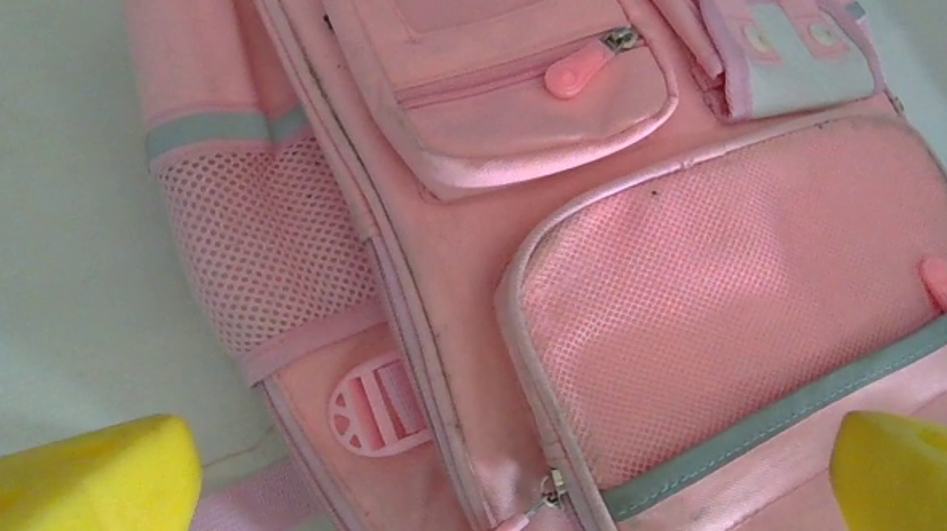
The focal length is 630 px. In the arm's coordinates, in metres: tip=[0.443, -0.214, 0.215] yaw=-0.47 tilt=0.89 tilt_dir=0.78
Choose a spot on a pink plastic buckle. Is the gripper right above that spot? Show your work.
Pink plastic buckle: pixel (376, 414)
Spot straight below the gripper: (369, 458)
Gap right in the picture ≈ 0.001 m
Gap up in the picture ≈ 0.014 m
Picture right, in the arm's axes = (cos(yaw), sin(yaw)) = (cos(-0.47), sin(-0.47)) = (0.892, -0.453)
Picture up, in the arm's axes = (-sin(yaw), cos(yaw)) = (0.453, 0.892)
Move = gap right × picture right + gap up × picture up = 0.001 × (0.892, -0.453) + 0.014 × (0.453, 0.892) = (0.007, 0.012) m
Target = tip + move = (0.443, -0.214) + (0.007, 0.012) = (0.450, -0.202) m
Distance to move = √(0.007² + 0.012²) = 0.014 m
Lined up (within 0.02 m)? 0.014 < 0.02, so yes
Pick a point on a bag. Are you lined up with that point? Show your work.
Bag: pixel (564, 217)
Spot straight below the gripper: (369, 458)
Gap right in the picture ≈ 0.049 m
Gap up in the picture ≈ 0.073 m
Picture right, in the arm's axes = (cos(yaw), sin(yaw)) = (cos(-0.47), sin(-0.47)) = (0.892, -0.453)
Picture up, in the arm's axes = (-sin(yaw), cos(yaw)) = (0.453, 0.892)
Move = gap right × picture right + gap up × picture up = 0.049 × (0.892, -0.453) + 0.073 × (0.453, 0.892) = (0.077, 0.043) m
Target = tip + move = (0.443, -0.214) + (0.077, 0.043) = (0.520, -0.171) m
Distance to move = √(0.077² + 0.043²) = 0.088 m
Lined up (within 0.02 m)? 0.088 ≥ 0.02, so no
